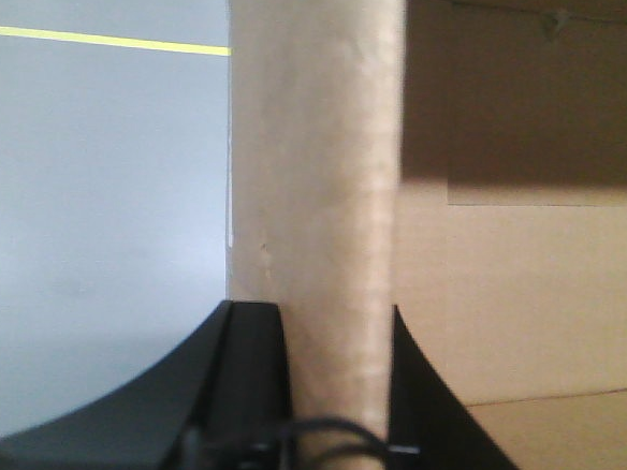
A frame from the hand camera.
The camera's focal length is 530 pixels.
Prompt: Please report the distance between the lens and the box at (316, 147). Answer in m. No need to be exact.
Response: 0.09

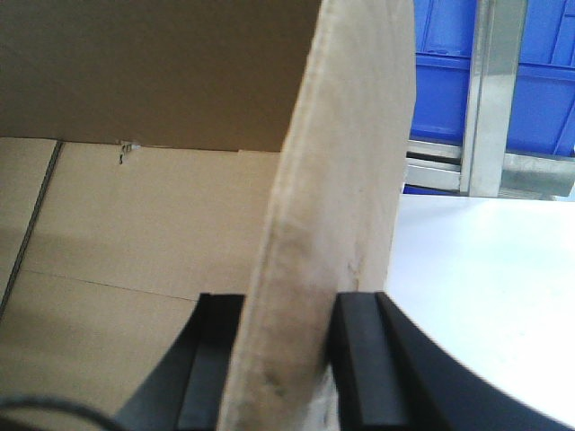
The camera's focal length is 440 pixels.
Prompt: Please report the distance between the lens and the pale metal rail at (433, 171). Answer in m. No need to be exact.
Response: 0.79

